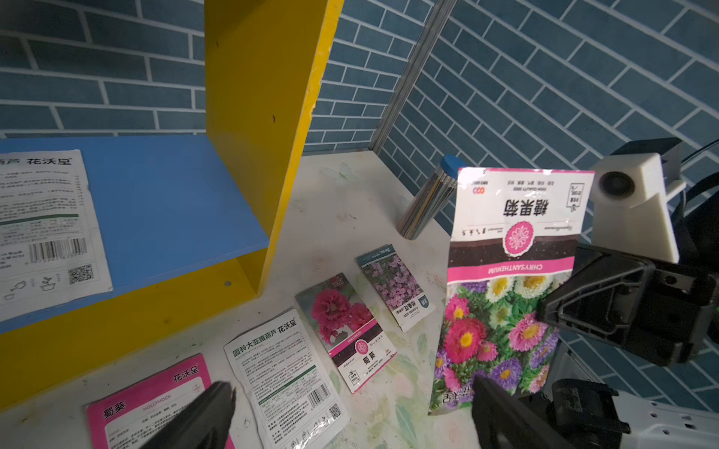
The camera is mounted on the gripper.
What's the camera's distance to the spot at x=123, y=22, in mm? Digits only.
349
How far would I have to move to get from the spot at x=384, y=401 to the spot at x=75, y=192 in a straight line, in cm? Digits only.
45.3
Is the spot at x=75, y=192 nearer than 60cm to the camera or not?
Yes
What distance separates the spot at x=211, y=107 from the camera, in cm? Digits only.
33.0
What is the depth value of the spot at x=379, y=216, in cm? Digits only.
66.2
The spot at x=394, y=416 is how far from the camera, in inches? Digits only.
15.2
